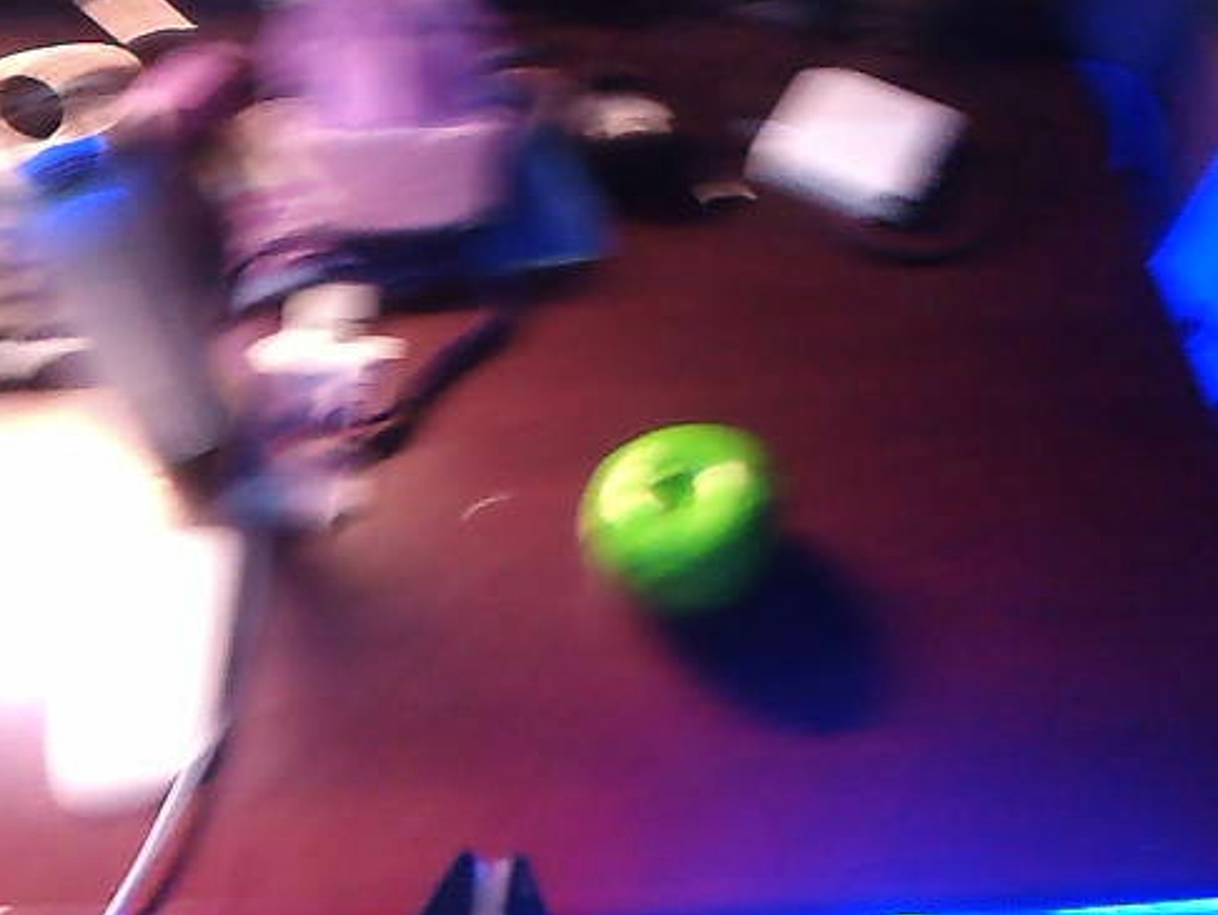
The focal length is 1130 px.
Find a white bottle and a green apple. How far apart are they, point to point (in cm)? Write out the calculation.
White bottle: at (126, 304), depth ≈ 46.8 cm
Green apple: at (682, 510), depth ≈ 47.2 cm
Difference across the image ≈ 24.4 cm
Depth difference = 47.2 - 46.8 = 0.4 cm
Distance = sqrt(difference across the image^2 + depth difference^2) = sqrt(24.4^2 + 0.4^2) = 24.4 cm
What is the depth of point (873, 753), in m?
0.487
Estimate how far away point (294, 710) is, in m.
0.493
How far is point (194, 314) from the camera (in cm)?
51.4
